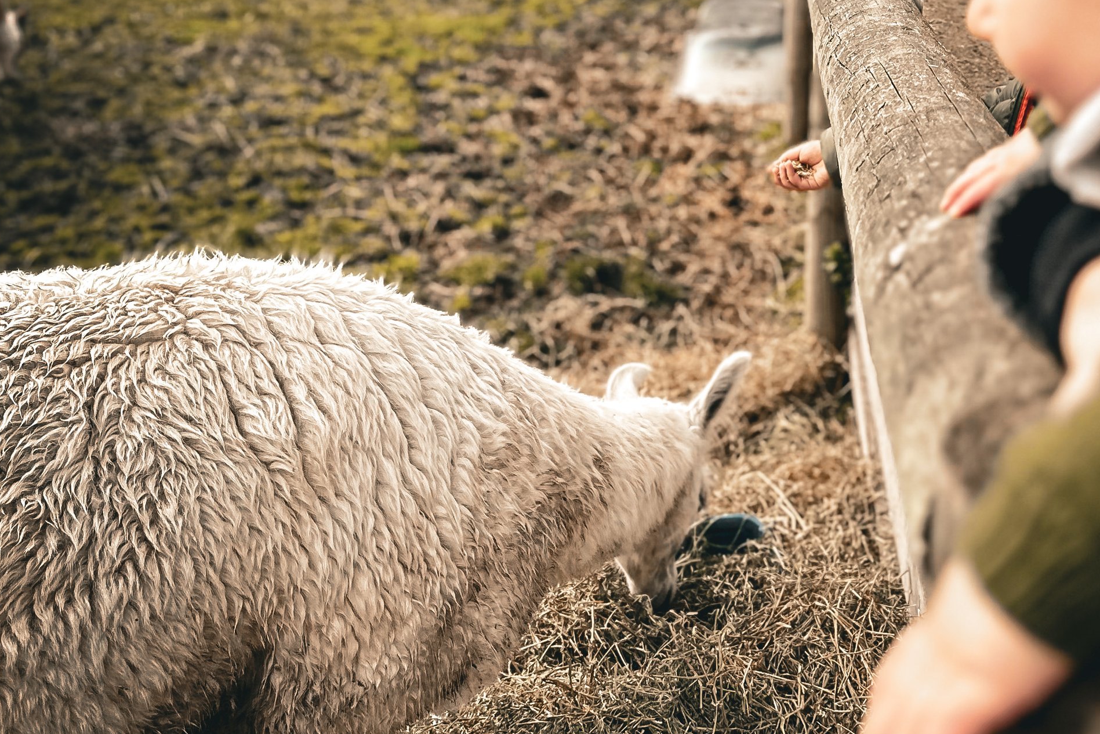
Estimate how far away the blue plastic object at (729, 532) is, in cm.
377.3
